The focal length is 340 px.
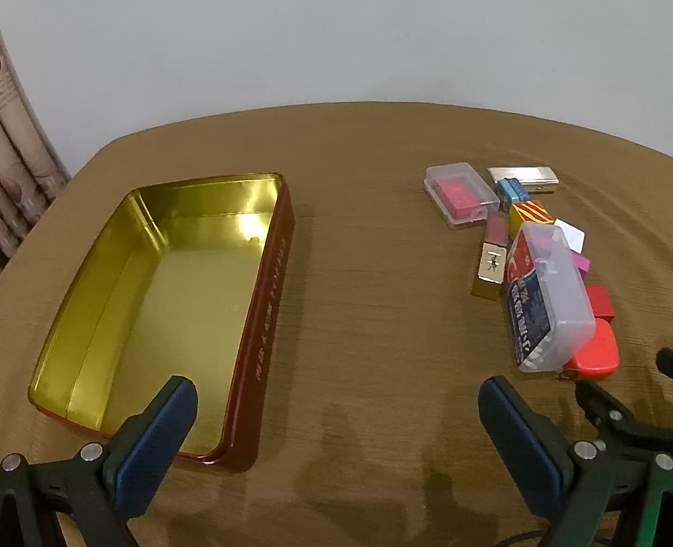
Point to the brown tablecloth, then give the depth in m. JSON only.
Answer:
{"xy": [367, 325], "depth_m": 0.238}

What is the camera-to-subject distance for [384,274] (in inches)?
10.45

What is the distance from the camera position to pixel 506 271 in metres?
0.229

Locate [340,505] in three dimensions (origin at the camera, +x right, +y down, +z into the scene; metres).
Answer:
(0.002, 0.135, 0.161)

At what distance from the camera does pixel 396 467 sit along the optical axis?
0.173 meters

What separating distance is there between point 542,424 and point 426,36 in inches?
20.07

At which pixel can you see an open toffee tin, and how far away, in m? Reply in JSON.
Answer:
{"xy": [164, 304], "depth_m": 0.268}

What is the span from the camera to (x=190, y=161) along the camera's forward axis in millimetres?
428

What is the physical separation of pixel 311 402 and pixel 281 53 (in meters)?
0.492

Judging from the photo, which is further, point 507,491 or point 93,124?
point 93,124

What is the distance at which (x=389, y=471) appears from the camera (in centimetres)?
17.2

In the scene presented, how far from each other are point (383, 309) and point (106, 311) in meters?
0.243

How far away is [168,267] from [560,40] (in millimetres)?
610

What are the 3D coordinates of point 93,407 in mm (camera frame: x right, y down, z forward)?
(-201, 109, 207)

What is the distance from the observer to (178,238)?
320 millimetres

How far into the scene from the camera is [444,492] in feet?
0.521

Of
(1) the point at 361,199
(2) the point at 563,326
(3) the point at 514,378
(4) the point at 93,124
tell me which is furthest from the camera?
(4) the point at 93,124

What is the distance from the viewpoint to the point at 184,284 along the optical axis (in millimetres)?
281

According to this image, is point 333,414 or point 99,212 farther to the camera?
point 99,212
